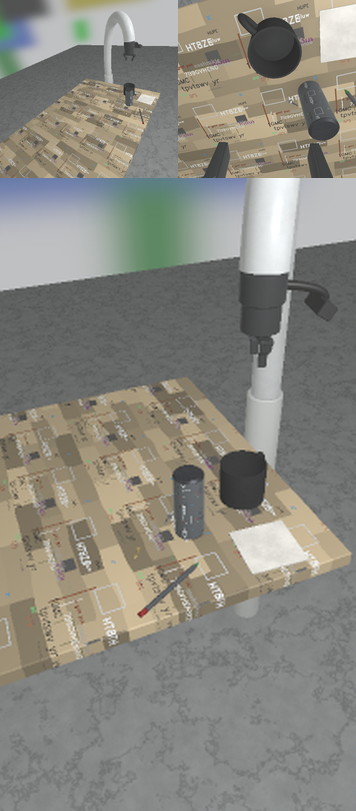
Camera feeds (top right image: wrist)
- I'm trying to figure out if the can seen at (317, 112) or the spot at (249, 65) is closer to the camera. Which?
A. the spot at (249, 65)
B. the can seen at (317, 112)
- B
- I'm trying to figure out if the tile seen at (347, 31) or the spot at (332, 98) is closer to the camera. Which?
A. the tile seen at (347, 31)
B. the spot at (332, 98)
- A
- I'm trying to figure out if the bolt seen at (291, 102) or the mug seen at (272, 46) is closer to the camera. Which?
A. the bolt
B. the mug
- B
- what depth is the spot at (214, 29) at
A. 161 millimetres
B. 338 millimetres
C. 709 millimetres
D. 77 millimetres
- B
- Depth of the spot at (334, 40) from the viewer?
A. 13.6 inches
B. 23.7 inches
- A
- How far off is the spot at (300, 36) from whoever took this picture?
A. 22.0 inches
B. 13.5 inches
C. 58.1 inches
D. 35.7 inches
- B
